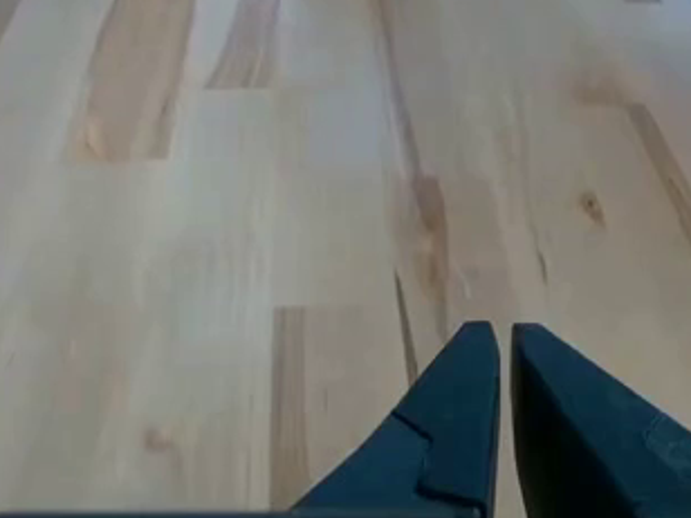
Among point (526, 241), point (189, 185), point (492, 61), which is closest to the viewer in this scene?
point (526, 241)

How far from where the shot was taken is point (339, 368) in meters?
0.244

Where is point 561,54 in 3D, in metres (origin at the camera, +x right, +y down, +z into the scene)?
(0.111, -0.105, 0.364)

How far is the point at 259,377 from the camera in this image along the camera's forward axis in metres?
0.242

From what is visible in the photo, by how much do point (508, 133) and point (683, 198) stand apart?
81mm

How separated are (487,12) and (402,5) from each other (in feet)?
0.153

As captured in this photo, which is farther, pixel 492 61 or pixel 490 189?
pixel 492 61

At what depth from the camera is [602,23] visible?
385mm

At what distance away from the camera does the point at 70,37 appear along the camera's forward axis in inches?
14.66

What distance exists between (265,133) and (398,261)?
0.092 m

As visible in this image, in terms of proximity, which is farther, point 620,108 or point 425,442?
point 620,108

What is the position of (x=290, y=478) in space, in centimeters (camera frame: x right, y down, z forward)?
(-1.5, 6.4, 21.9)

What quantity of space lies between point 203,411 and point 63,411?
41mm

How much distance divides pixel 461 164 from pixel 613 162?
6.8cm

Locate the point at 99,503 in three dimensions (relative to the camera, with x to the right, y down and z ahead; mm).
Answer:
(-67, 68, 217)

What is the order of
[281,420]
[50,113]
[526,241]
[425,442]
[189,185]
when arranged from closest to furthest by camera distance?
[425,442] < [281,420] < [526,241] < [189,185] < [50,113]

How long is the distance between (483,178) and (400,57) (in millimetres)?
94

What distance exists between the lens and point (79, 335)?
0.255 meters

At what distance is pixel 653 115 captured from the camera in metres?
0.331

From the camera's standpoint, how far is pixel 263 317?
258 mm

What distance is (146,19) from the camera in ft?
1.260

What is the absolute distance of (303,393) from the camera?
23.8 cm

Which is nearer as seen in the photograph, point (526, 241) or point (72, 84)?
point (526, 241)
